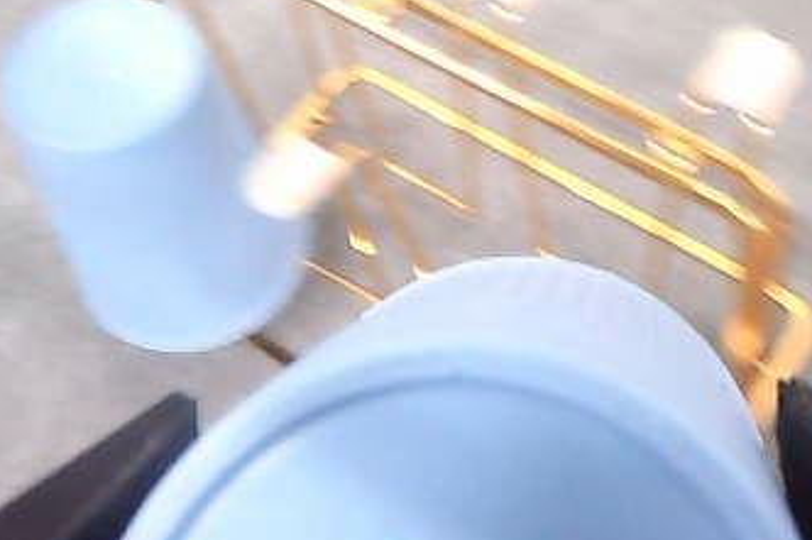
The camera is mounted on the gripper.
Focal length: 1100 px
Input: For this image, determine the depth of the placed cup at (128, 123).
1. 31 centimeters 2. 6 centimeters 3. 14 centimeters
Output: 1
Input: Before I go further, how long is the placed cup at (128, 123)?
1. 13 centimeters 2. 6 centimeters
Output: 1
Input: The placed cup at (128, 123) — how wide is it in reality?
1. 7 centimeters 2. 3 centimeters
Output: 1
